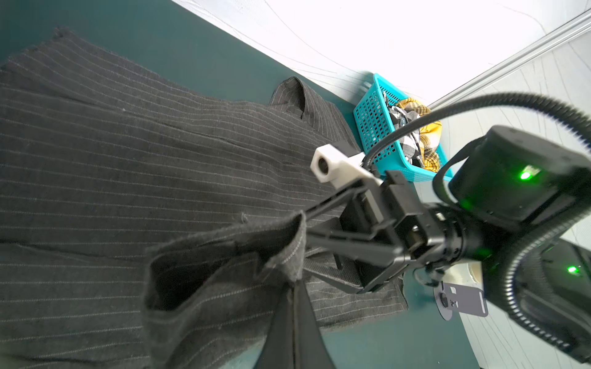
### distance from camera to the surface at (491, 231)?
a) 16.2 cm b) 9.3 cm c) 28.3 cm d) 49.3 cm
a) 16.2 cm

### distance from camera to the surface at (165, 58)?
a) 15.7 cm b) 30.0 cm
b) 30.0 cm

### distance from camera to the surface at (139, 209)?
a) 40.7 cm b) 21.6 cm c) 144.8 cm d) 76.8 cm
b) 21.6 cm

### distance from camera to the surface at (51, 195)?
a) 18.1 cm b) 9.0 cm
a) 18.1 cm

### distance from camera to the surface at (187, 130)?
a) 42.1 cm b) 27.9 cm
b) 27.9 cm

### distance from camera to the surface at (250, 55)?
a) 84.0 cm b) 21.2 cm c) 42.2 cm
c) 42.2 cm

